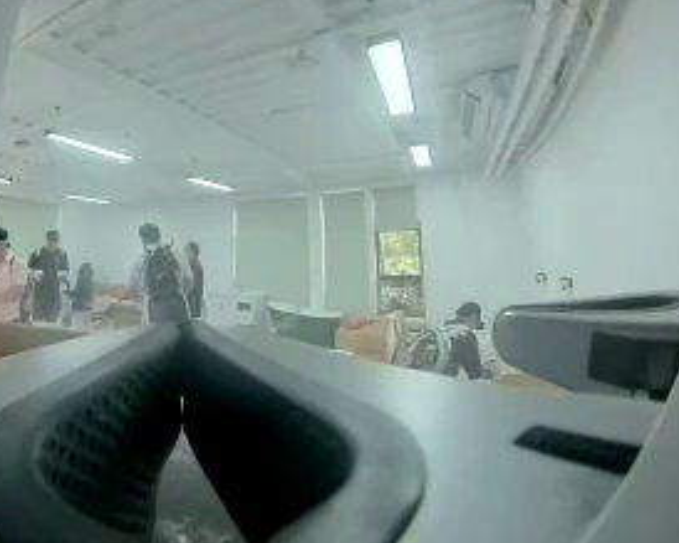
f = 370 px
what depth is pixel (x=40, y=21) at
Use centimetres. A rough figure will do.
approximately 122 centimetres
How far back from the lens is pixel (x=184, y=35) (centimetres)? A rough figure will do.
approximately 203 centimetres
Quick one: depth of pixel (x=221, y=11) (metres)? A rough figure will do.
approximately 1.84 metres
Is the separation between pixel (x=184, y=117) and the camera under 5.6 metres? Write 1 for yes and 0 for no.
1
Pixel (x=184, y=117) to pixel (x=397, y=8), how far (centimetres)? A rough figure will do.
approximately 233 centimetres
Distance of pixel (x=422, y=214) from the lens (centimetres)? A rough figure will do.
approximately 533 centimetres
